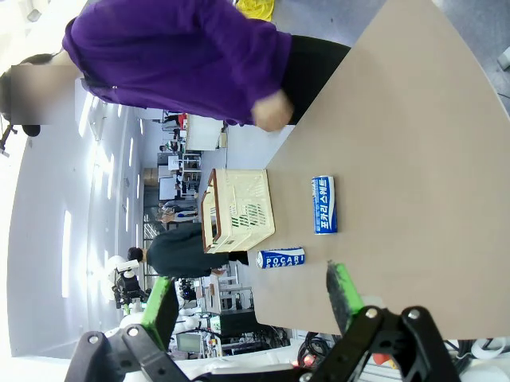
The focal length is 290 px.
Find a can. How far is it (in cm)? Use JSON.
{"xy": [323, 185], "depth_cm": 58.8}
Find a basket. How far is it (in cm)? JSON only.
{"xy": [237, 220], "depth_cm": 81.5}
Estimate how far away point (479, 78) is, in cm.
26.1
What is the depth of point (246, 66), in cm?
61.7
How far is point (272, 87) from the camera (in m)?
0.67
